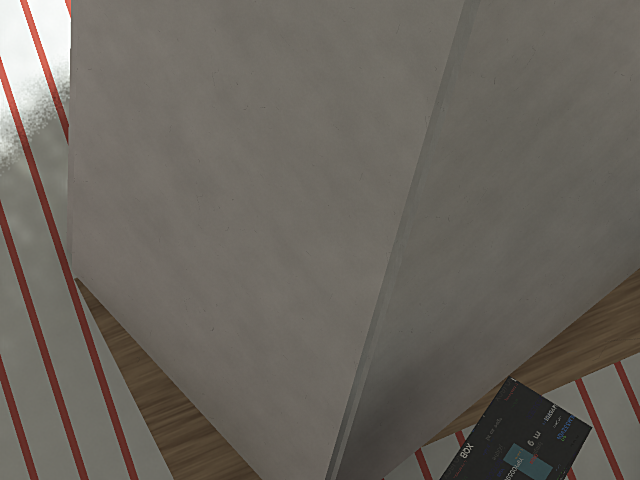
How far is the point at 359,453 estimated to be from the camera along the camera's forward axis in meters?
1.41

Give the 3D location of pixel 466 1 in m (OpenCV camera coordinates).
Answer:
(0.060, -0.098, 0.946)

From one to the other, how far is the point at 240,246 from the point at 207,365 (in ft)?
0.60

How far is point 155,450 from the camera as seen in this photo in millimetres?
1508

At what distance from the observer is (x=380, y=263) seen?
3.808 ft

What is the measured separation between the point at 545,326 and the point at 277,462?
0.675 ft

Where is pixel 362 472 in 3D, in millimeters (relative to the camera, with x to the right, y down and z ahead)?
(27, 147, 1457)

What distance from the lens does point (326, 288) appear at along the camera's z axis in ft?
4.05

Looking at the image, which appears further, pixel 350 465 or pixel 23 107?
pixel 23 107

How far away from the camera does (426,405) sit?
1.45 metres

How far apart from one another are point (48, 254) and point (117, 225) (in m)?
0.14

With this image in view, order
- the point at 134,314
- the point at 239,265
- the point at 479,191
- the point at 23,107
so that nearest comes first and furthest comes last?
1. the point at 479,191
2. the point at 239,265
3. the point at 134,314
4. the point at 23,107

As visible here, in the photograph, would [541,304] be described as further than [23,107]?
No

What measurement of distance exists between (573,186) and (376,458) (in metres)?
0.26

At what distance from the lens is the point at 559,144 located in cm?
120.6

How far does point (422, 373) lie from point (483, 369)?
4.88 inches

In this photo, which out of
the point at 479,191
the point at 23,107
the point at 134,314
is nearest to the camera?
the point at 479,191

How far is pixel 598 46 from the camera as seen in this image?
3.678 ft

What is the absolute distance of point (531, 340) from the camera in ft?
5.01

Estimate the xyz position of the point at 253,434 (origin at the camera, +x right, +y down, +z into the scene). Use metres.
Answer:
(-0.042, 0.124, 1.467)

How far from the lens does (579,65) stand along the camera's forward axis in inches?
44.18

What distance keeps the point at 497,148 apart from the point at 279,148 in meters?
0.12
